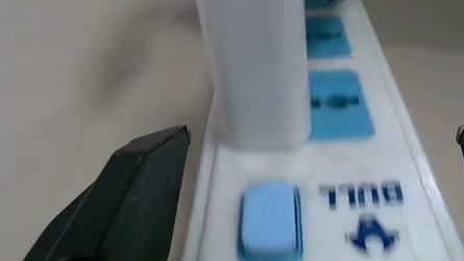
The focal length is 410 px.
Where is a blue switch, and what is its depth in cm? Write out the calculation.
Position in the image: (270, 229)
Endpoints: (240, 223), (300, 223)
Size in pixels = 300 − 240 = 60 px
Real size ≈ 1.3 cm
Depth = focal length × real size / size in pixels = 410 × 1.3 / 60 = 8.9 cm
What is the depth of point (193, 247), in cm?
8.9
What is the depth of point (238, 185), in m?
0.103
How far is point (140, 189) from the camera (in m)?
0.074
